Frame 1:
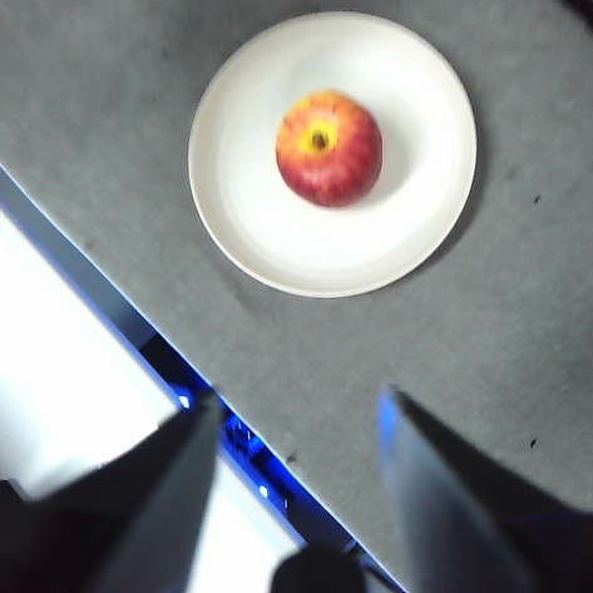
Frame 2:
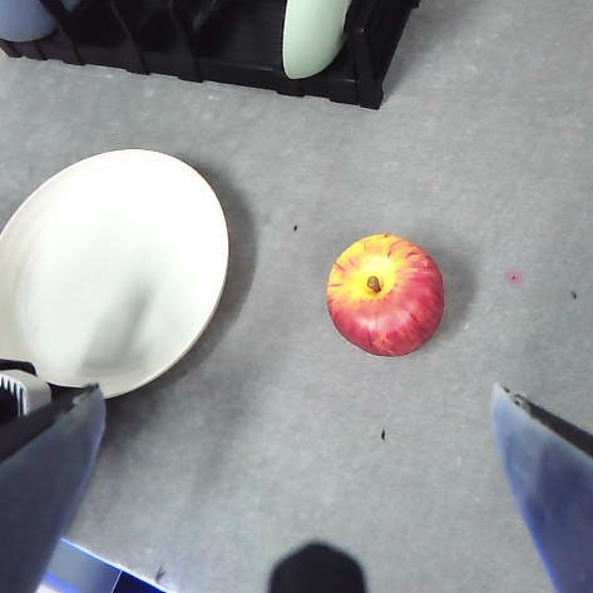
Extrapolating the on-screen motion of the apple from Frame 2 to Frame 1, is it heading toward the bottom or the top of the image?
the top
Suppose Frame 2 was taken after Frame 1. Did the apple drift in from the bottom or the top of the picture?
the top
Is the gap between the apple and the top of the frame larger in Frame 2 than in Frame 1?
yes
